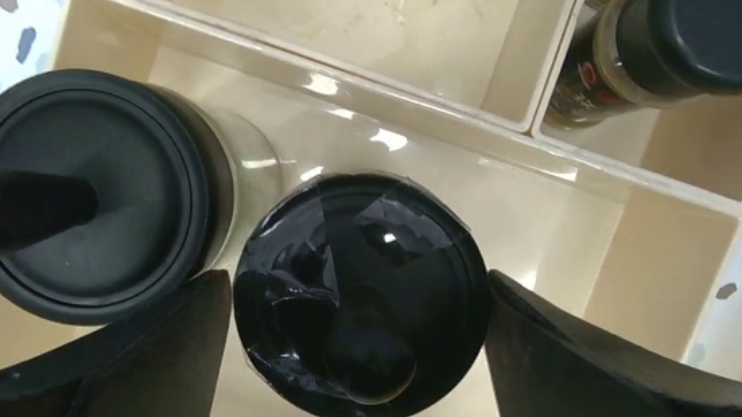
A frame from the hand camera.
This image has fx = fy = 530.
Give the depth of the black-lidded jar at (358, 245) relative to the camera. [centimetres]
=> 11.7
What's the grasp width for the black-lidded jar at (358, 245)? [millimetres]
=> 59
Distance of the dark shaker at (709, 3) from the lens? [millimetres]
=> 125
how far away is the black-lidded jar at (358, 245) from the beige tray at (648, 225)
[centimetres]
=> 15.1
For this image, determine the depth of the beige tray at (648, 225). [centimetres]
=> 21.2
